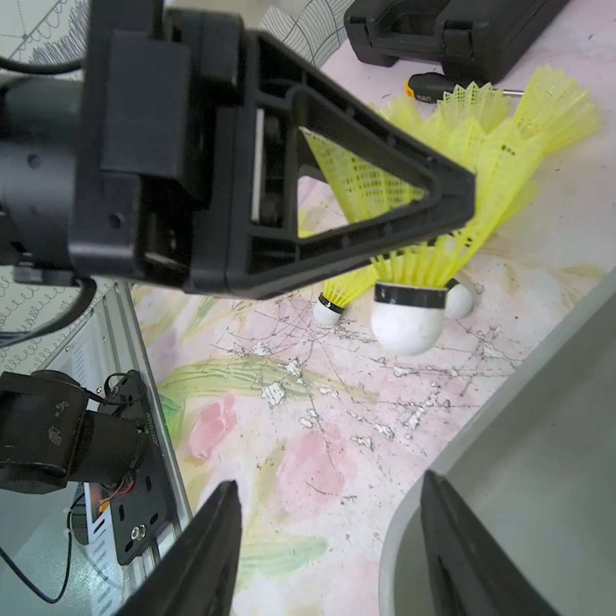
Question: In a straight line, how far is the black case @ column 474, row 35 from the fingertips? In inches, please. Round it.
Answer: 15 in

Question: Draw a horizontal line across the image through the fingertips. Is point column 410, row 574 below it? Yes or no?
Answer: yes

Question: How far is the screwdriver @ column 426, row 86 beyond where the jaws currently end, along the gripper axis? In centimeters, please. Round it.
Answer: 37 cm

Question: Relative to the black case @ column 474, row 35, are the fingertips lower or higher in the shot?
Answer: lower

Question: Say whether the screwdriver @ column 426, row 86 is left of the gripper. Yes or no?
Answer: no

